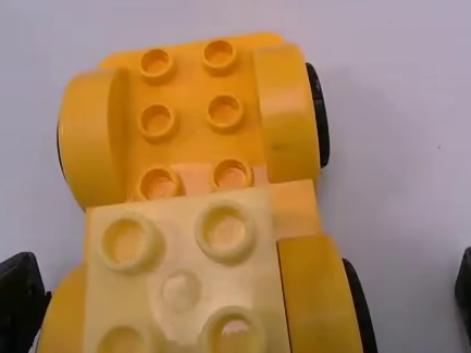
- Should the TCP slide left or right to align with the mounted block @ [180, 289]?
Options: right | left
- left
